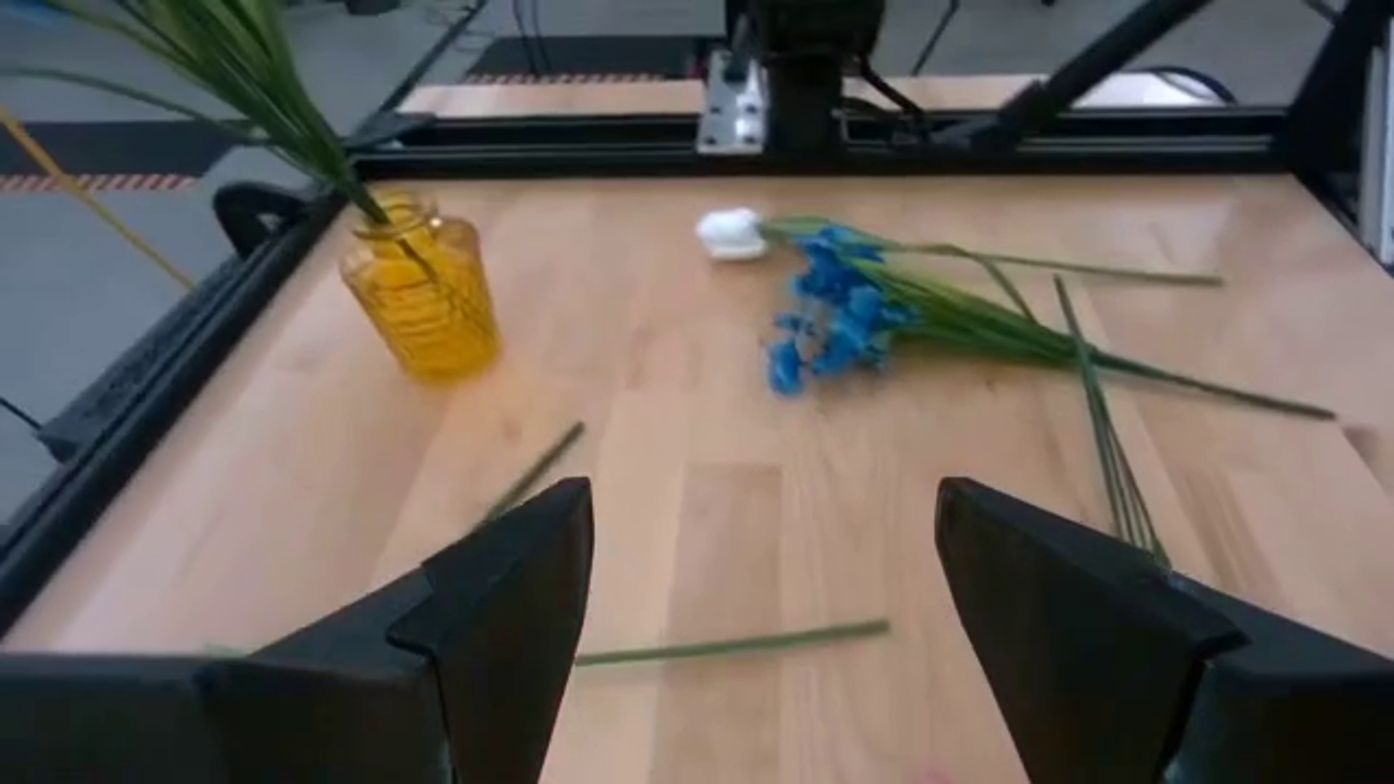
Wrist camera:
Which direction, as seen by the camera, would carry the yellow vase toward the blue sprig rather than away from it: left or right? Right.
Which of the blue sprig or the yellow vase does not have the other one to its right, from the camera's view? The blue sprig.
